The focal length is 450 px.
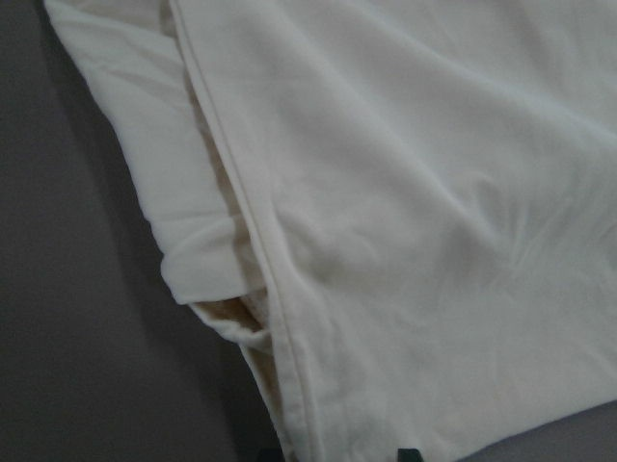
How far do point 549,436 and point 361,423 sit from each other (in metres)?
0.083

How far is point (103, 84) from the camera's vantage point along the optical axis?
5.89 inches

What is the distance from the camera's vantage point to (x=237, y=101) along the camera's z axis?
0.528 ft

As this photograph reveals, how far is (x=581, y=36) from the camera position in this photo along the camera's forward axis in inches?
7.65

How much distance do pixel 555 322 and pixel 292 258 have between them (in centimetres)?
11.4

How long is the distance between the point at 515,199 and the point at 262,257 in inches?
4.00

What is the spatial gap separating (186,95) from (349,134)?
60mm

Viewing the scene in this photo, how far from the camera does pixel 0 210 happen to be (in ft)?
0.487

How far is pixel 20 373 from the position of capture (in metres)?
0.144

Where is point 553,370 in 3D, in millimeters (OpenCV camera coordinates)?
(99, 55, 180)

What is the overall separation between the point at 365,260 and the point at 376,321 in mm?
23

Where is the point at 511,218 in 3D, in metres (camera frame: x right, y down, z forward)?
(0.080, -0.006, 0.176)

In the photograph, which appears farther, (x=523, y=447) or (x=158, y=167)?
(x=523, y=447)

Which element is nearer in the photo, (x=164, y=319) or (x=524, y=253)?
(x=164, y=319)

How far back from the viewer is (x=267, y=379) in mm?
153

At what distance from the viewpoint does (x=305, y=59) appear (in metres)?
0.167

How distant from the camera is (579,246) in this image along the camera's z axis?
18.6cm

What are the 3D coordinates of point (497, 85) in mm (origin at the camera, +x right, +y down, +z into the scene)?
(77, -61, 183)

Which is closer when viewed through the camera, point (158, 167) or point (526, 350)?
point (158, 167)

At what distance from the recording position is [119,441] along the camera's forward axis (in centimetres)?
14.8
